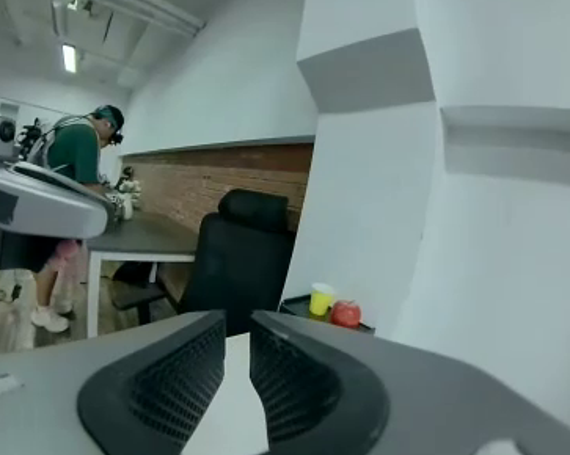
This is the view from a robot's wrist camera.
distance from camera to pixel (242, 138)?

~125.6 centimetres

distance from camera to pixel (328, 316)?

~70.8 centimetres

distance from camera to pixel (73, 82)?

~330.0 centimetres

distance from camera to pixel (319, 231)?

~83.1 centimetres

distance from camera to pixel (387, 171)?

~67.8 centimetres

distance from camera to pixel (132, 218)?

~172.6 centimetres

